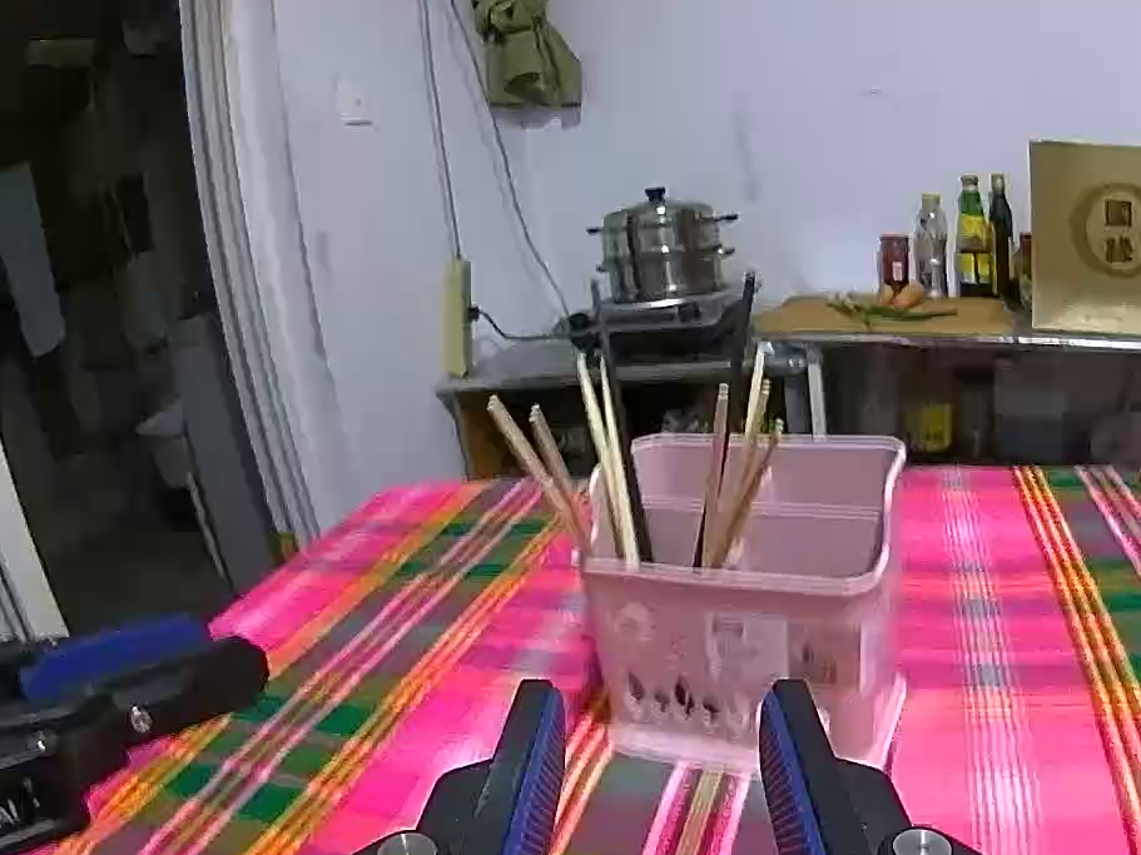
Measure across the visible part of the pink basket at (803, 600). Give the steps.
True size ≈ 14.3 cm
Edges: (587, 602), (895, 603)
Size in pixels = √((895 - 587)² + (603 - 602)²) = 308 px
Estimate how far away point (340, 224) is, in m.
1.221
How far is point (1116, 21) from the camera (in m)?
1.139
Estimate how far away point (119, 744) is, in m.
0.127
